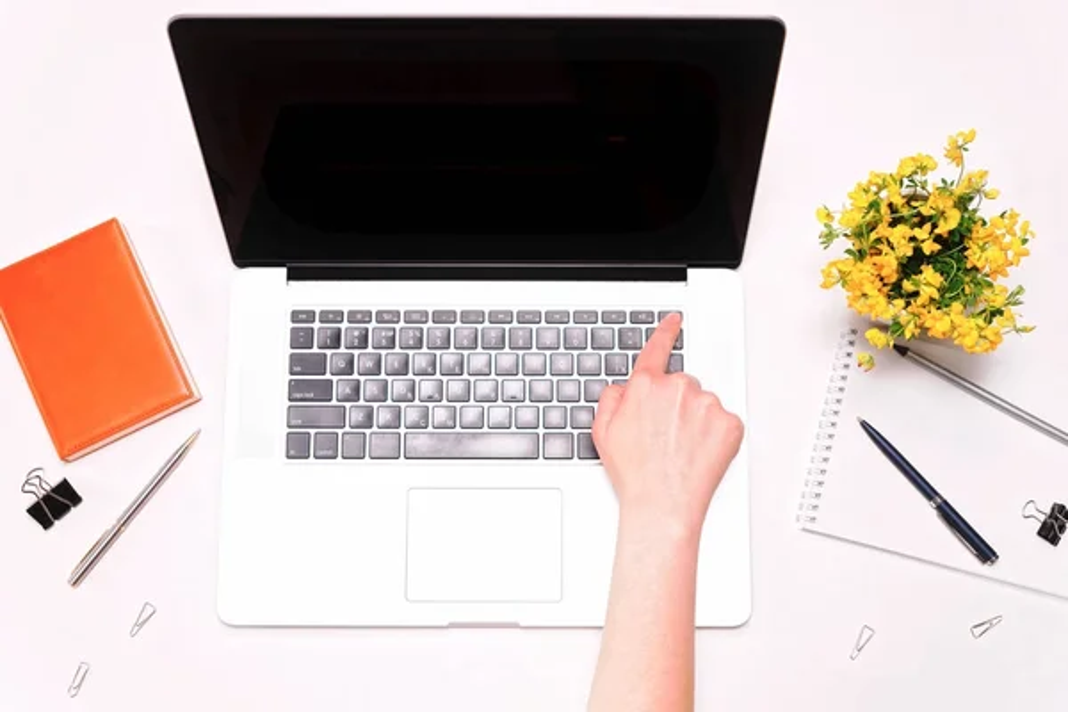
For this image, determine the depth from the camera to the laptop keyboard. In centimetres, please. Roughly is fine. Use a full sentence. The distance between the camera and the laptop keyboard comes out to 109 centimeters.
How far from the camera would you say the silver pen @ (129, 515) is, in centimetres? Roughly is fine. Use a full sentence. The estimated depth of the silver pen @ (129, 515) from the camera is 109 centimeters.
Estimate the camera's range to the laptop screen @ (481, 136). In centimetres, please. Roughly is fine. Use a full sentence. Along the camera's viewing axis, the laptop screen @ (481, 136) is 102 centimeters out.
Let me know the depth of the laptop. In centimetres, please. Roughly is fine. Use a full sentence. Looking through the camera, the laptop is about 111 centimeters away.
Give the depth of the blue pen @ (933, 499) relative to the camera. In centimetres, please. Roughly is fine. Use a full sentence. Measured from the camera, the blue pen @ (933, 499) is 108 centimeters away.
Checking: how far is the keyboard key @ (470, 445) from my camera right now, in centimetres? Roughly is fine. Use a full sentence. From where the picture was taken, the keyboard key @ (470, 445) is about 108 centimeters away.
